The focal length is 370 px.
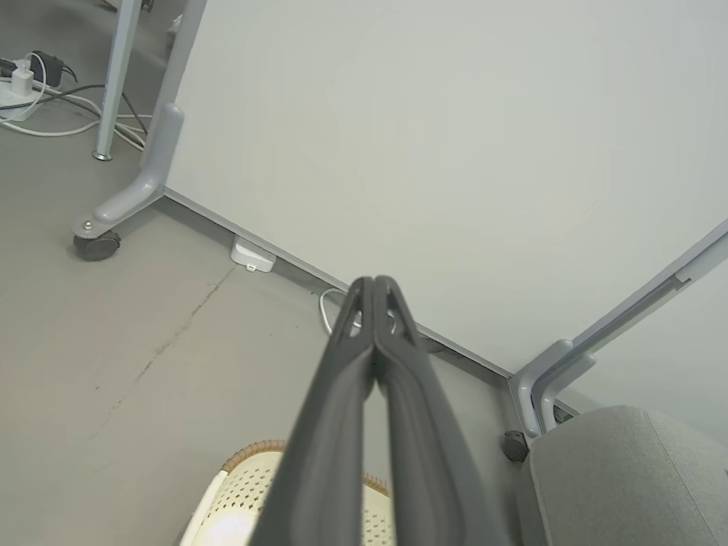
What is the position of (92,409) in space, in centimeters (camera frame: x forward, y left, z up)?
(49.8, 35.6, -18.0)

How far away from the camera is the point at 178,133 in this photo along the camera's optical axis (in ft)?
2.282

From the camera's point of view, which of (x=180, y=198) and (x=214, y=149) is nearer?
(x=214, y=149)

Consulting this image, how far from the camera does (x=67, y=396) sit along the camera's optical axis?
0.495 m

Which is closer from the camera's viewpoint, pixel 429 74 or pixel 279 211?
pixel 429 74

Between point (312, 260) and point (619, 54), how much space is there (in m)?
0.655

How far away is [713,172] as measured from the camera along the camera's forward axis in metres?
0.594

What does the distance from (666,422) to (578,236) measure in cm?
34.8

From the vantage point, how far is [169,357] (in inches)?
23.67

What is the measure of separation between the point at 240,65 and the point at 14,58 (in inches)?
33.21

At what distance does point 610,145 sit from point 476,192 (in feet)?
0.770

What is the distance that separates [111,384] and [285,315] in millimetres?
327

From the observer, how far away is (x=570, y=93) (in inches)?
22.19

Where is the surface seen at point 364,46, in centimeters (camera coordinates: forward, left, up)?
(57.2, -0.1, 35.9)

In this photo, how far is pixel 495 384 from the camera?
997 millimetres

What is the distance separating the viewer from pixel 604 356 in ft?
2.819

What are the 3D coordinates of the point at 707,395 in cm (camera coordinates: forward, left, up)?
(88.0, -87.6, -31.5)

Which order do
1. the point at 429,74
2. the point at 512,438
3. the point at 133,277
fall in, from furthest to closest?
the point at 512,438
the point at 133,277
the point at 429,74

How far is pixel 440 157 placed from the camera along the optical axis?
25.66 inches

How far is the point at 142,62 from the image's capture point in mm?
1328

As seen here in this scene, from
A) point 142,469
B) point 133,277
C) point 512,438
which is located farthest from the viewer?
point 512,438

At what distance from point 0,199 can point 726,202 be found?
4.240 ft

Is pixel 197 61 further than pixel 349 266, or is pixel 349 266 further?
pixel 349 266
